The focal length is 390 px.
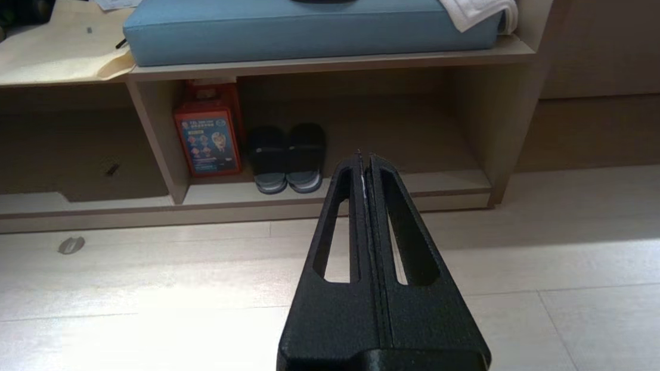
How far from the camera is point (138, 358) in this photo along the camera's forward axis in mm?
753

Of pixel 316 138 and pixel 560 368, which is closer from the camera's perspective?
pixel 560 368

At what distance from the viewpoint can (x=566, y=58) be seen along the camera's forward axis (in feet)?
4.31

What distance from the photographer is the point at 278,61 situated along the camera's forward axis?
0.75 metres

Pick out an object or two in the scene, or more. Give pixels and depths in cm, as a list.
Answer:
- shoe shelf [297, 205]: 98.3 cm
- vertical divider [154, 137]: 83.0 cm
- red box [207, 137]: 96.4 cm

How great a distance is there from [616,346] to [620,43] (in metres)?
1.04

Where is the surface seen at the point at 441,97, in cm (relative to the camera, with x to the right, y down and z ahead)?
(37.6, -29.9, 130.4)

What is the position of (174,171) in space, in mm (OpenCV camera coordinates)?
(-375, -36, 934)

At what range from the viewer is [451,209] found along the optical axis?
102.7 centimetres

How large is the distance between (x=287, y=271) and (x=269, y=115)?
56.7 centimetres

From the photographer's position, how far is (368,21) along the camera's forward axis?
28.30 inches

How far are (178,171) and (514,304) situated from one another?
0.83 meters

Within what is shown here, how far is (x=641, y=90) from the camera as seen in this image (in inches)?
55.24

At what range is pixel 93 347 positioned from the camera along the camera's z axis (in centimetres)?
77.1

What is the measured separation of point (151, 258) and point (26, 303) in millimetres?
270

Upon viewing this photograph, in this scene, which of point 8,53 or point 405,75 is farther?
point 405,75

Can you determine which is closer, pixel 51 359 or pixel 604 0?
pixel 51 359

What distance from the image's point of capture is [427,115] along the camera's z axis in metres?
1.23
